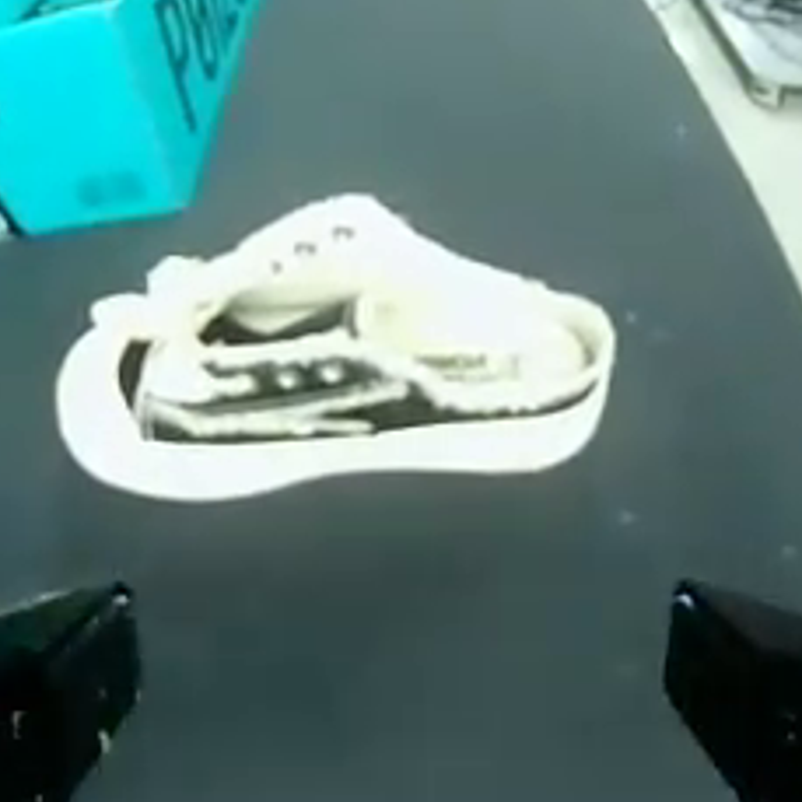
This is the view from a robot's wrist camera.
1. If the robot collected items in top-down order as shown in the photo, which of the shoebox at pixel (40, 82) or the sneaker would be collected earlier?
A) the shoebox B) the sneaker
A) the shoebox
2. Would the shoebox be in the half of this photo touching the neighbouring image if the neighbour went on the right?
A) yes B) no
B) no
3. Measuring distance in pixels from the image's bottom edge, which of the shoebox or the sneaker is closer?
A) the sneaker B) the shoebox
A) the sneaker
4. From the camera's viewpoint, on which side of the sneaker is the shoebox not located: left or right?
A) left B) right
B) right
